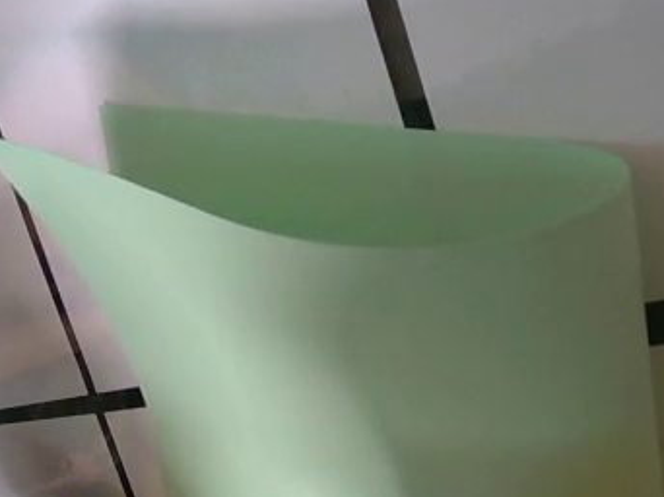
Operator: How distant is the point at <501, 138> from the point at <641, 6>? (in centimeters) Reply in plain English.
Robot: 1.7 centimeters
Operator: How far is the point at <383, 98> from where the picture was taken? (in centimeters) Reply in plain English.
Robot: The camera is 8.4 centimeters from the point at <383, 98>.
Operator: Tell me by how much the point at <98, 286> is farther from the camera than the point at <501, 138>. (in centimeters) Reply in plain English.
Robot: The point at <98, 286> sits 6.6 centimeters further back.
